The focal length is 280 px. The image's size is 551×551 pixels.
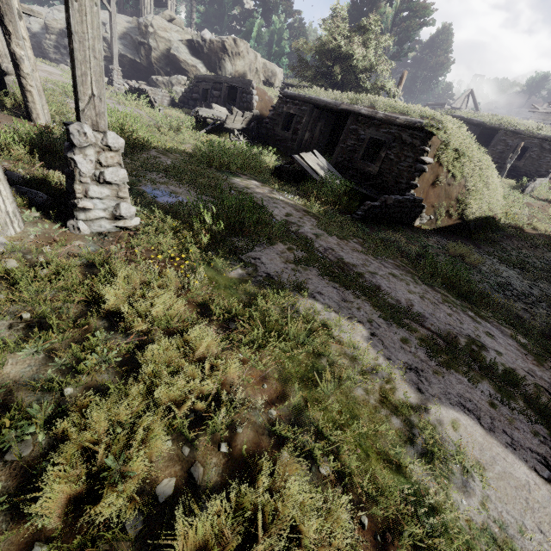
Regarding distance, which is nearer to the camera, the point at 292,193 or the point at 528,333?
the point at 528,333

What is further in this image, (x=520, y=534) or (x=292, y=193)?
(x=292, y=193)

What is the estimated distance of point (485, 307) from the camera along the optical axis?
500 centimetres

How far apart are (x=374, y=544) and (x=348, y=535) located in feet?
0.57

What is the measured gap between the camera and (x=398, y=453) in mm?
2244

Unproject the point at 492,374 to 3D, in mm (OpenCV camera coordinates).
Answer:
(2581, 1181, 3271)

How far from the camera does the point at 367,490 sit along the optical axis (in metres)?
1.97

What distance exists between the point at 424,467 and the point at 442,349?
1890 mm

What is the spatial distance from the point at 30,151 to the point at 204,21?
46.1 metres

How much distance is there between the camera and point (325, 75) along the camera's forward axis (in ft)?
64.4

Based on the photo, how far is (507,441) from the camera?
2.54 meters

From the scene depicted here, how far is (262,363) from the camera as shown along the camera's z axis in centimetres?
262

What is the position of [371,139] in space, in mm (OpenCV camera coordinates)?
(3645, -5181, 10461)

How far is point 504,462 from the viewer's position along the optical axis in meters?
2.33

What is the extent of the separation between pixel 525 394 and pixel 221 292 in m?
3.84

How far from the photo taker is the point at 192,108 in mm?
18234

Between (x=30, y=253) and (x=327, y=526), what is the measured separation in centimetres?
372

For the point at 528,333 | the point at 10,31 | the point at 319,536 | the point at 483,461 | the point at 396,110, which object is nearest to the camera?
the point at 319,536

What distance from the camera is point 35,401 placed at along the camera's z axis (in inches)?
73.9

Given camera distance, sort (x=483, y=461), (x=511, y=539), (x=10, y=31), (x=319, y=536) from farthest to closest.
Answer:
(x=10, y=31), (x=483, y=461), (x=511, y=539), (x=319, y=536)

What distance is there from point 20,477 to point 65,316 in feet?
4.26

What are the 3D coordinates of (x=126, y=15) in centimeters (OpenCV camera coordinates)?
(-1355, -2369, 2514)

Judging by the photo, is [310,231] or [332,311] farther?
[310,231]
